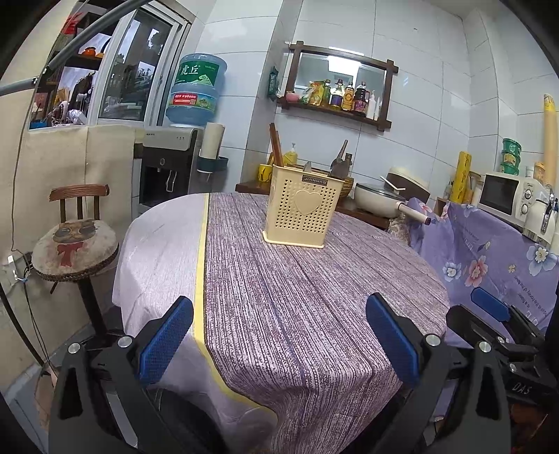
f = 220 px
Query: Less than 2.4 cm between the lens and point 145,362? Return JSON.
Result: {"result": false}
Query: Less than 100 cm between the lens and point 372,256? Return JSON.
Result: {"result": true}
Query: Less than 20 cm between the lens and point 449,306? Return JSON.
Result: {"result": false}
